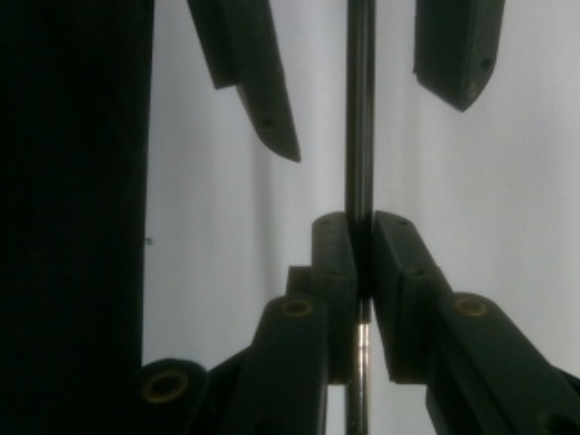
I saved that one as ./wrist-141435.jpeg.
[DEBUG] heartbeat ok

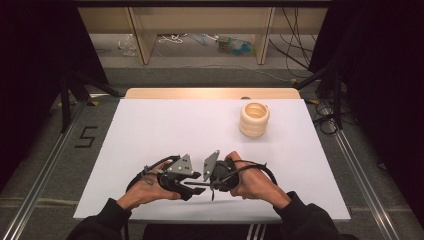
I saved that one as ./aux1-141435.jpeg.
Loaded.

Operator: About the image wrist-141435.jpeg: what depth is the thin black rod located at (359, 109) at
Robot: Approximately 8.9 centimetres.
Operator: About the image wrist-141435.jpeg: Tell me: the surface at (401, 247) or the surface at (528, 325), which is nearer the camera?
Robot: Looks like the surface at (401, 247).
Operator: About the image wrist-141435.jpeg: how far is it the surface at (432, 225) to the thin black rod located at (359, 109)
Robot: Roughly 11.4 centimetres in a straight line.
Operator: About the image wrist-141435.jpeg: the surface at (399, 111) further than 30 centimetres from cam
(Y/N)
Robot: N.
